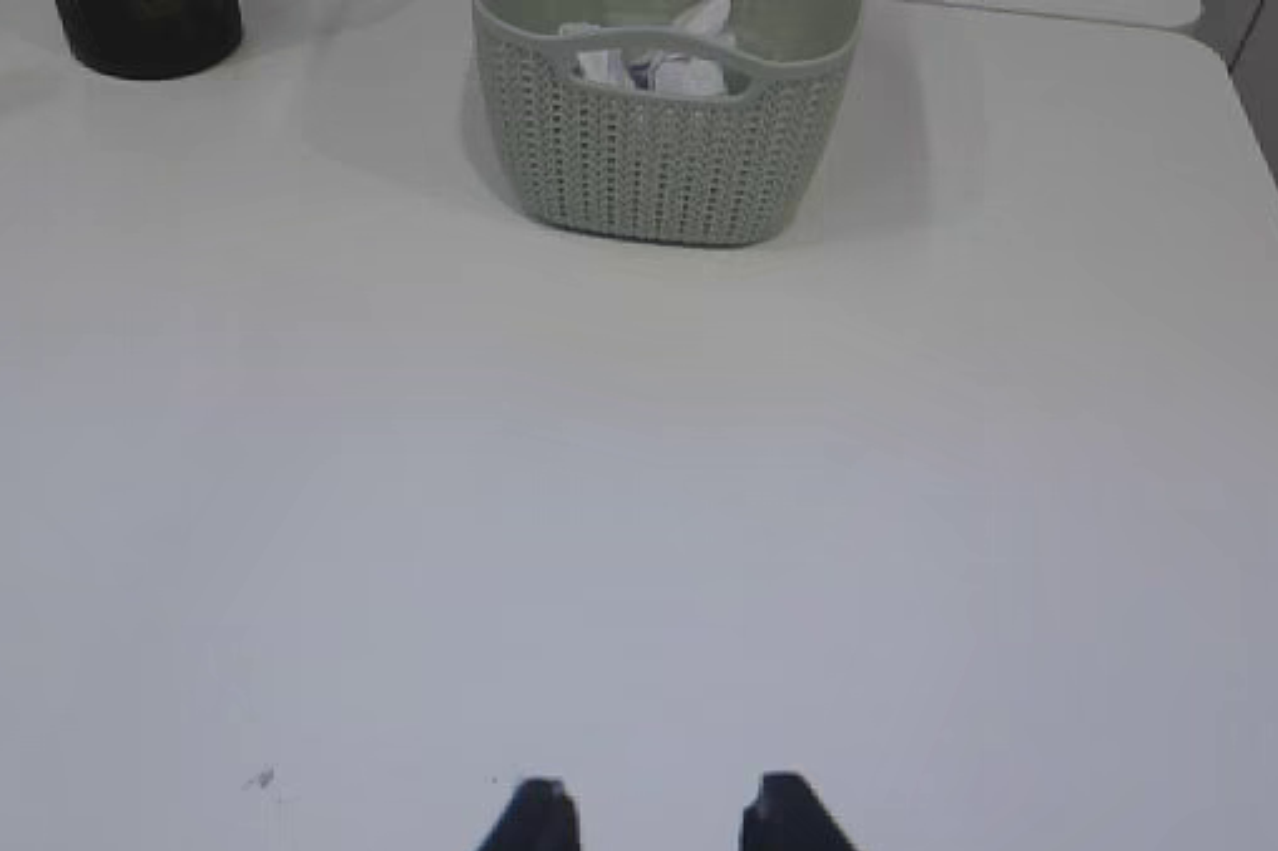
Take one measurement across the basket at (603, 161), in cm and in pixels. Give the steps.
Real span ≈ 13.4 cm
Opposite edges: (490, 123), (832, 123)
Apparent span = 832 - 490 = 342 px
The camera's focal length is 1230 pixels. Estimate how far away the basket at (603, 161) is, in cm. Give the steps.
Distance from the camera = focal length × real span / apparent span = 1230 × 13.4 / 342 = 48.2 cm
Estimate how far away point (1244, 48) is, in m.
1.259
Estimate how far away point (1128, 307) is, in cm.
52.0
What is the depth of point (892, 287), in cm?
51.7
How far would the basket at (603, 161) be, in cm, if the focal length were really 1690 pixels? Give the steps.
Distance from the camera = focal length × real span / apparent span = 1690 × 13.4 / 342 = 66.2 cm
